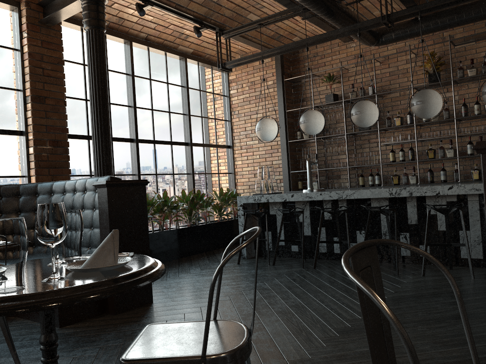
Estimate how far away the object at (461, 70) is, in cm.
624.6
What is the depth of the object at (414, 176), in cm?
666.4
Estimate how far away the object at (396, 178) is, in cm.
684.7
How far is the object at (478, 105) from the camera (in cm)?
615.8
